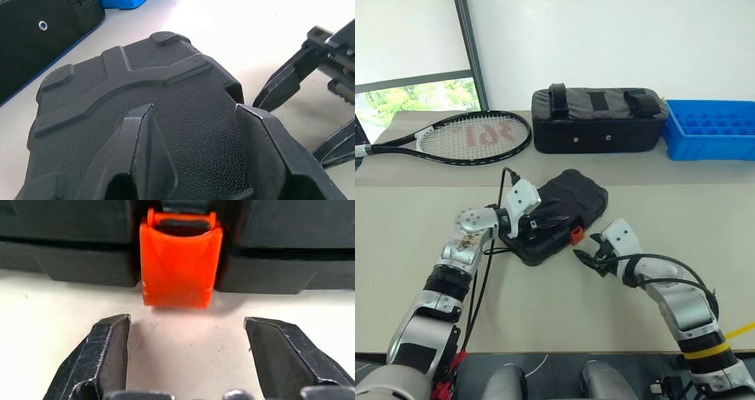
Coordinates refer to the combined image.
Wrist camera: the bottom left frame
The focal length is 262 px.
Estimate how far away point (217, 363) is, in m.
0.110
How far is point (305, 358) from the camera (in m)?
0.068
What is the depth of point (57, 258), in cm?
9.5
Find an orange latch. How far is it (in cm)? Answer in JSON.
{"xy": [180, 265], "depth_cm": 8.7}
